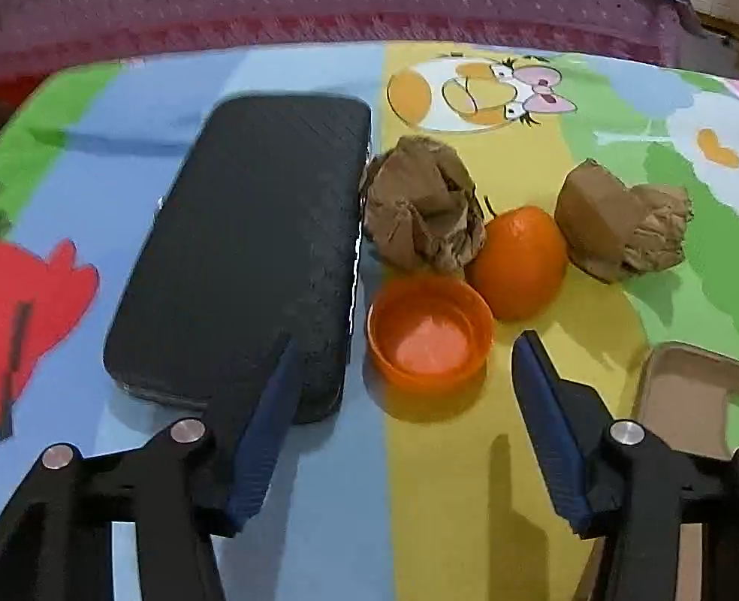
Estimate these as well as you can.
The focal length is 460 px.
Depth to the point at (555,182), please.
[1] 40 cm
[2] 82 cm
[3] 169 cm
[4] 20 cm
[4] 20 cm
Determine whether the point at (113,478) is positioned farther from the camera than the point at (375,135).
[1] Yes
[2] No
[2] No
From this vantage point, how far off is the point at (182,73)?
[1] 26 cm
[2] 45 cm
[1] 26 cm
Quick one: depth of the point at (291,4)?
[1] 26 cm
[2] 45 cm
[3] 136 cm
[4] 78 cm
[4] 78 cm
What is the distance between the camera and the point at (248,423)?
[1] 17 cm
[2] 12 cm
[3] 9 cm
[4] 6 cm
[3] 9 cm
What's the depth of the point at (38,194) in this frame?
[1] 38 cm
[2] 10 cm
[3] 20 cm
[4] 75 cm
[3] 20 cm
